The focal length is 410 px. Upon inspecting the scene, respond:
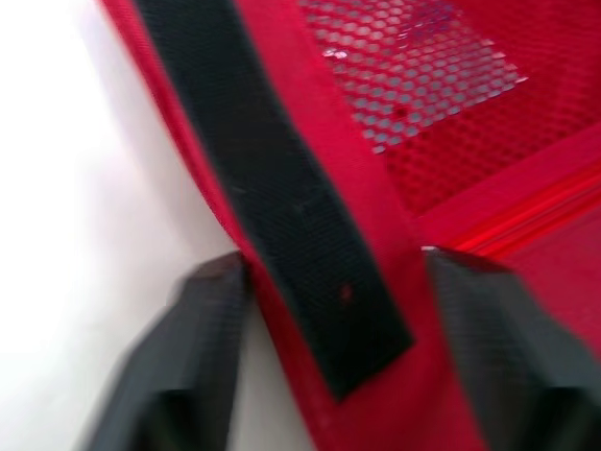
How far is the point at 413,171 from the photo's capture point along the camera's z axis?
105mm

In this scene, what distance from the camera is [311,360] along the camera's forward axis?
88 mm

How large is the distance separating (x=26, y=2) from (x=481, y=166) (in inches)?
5.19

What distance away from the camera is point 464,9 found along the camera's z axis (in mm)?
121

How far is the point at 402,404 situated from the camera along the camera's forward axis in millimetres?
88

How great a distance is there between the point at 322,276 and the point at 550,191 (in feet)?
0.23

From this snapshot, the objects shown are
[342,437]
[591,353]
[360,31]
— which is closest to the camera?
[591,353]

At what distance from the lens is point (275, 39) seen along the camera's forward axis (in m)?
0.10

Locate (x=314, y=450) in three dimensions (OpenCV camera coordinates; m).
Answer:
(0.003, 0.049, 0.090)

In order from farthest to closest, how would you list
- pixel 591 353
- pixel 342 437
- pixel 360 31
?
pixel 360 31
pixel 342 437
pixel 591 353

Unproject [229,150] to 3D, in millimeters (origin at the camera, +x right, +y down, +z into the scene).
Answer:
(-16, -17, 91)

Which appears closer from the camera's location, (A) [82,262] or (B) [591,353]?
(B) [591,353]

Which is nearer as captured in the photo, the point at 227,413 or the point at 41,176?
the point at 227,413

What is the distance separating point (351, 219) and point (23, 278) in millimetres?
78

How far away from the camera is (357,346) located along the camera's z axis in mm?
87

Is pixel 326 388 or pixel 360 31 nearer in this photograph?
pixel 326 388

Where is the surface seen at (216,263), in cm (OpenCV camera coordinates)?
(-1.8, 0.8, 8.7)

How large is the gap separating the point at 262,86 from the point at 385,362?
2.70 inches

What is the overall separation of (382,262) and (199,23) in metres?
0.07

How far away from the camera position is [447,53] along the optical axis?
0.12 metres

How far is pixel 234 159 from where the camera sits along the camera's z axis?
0.09m

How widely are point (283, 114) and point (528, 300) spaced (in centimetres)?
6.4

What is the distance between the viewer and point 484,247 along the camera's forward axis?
0.10 m
